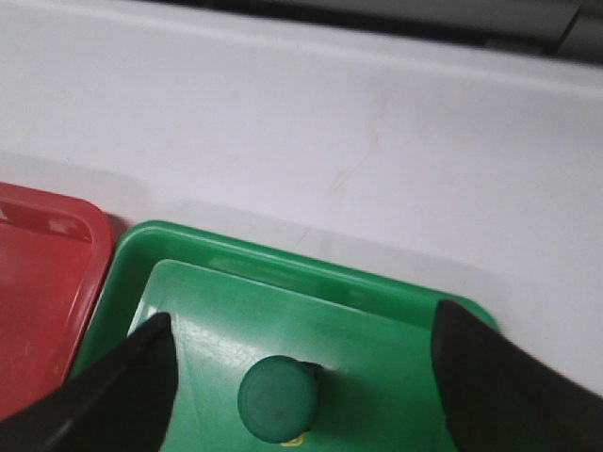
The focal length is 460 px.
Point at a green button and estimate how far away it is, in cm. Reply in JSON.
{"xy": [277, 391], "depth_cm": 21.8}
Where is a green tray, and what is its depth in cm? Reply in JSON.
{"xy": [246, 301], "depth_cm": 31.0}
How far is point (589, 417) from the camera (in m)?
0.066
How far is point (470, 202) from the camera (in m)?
0.318
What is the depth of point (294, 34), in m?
0.374
